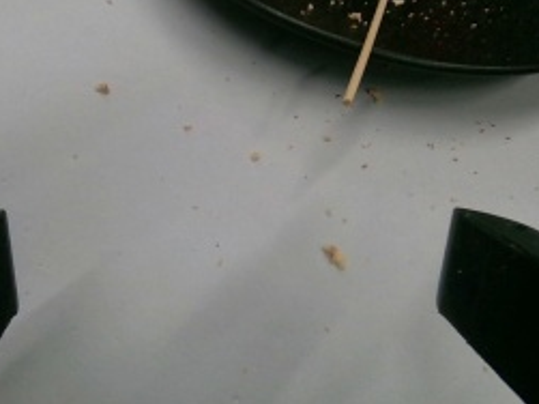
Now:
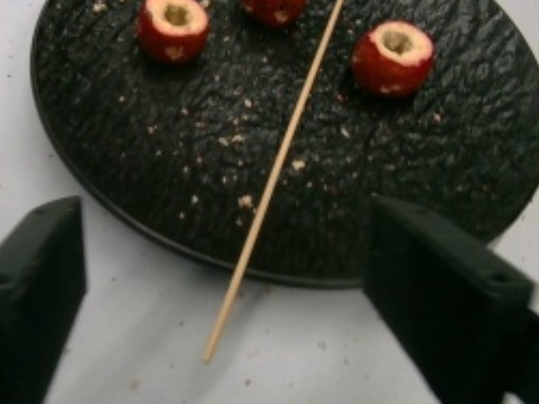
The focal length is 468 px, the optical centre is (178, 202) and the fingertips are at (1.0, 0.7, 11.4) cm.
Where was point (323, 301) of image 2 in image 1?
[431, 107]
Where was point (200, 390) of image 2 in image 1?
[320, 168]
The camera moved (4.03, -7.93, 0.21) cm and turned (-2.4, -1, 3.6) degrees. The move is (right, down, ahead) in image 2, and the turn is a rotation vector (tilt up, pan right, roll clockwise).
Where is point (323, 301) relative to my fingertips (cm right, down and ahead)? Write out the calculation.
In image 1: (431, 107)
Lens distortion: small
Without the rotation = (431, 107) rotated by (2.4, 1, -3.6) degrees = (437, 69)
Parallax in y = 69 - 301 = -232 px
Pixels from centre = 69 - 202 = -133 px
Depth = (focal length × move down - pixels from centre × move ahead) / parallax = (468 × (-7.93) - (-133) × 0.21) / (-232) = (-3711.24 - (-27.93)) / (-232) = -3683.31 / (-232) = 15.9 cm
Right of the camera = (x - centre x) × depth / focal length = (323 - 178) × 15.9 / 468 = 4.9 cm
Down from the camera = (y - centre y) × depth / focal length = (301 - 202) × 15.9 / 468 = 3.4 cm
Offset = (right, down, depth) - fingertips = (4.9, 3.4, 15.9) - (1.0, 0.7, 11.4) = (3.9, 2.7, 4.5) cm
Between the fingers? no
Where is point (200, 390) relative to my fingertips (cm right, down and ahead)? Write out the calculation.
In image 1: (320, 168)
Lens distortion: small
Without the rotation = (320, 168) rotated by (2.4, 1, -3.6) degrees = (327, 139)
Parallax in y = 139 - 390 = -251 px
Pixels from centre = 139 - 202 = -63 px
Depth = (focal length × move down - pixels from centre × move ahead) / parallax = (468 × (-7.93) - (-63) × 0.21) / (-251) = (-3711.24 - (-13.23)) / (-251) = -3698.01 / (-251) = 14.7 cm
Right of the camera = (x - centre x) × depth / focal length = (200 - 178) × 14.7 / 468 = 0.7 cm
Down from the camera = (y - centre y) × depth / focal length = (390 - 202) × 14.7 / 468 = 5.9 cm
Offset = (right, down, depth) - fingertips = (0.7, 5.9, 14.7) - (1.0, 0.7, 11.4) = (-0.3, 5.2, 3.3) cm
Between the fingers? no
